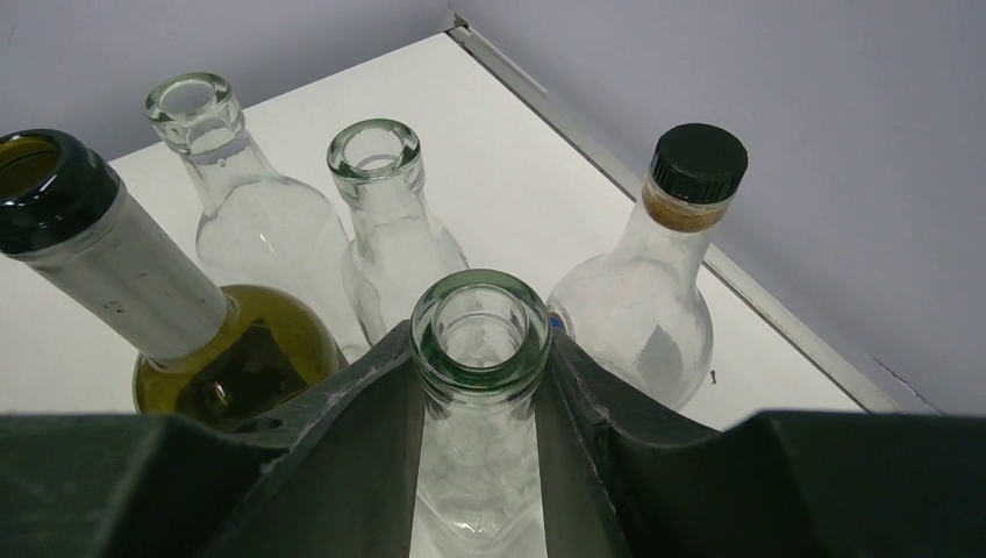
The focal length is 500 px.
Question: If this photo were rotated a quarter turn clockwise, would the black cap @ (700, 154) end up below or above the olive-green wine bottle @ (234, 343)?
Answer: Below

Question: If someone at the camera is told to take the rightmost of the two, which do they pick, the black cap @ (700, 154) or the olive-green wine bottle @ (234, 343)?
Answer: The black cap

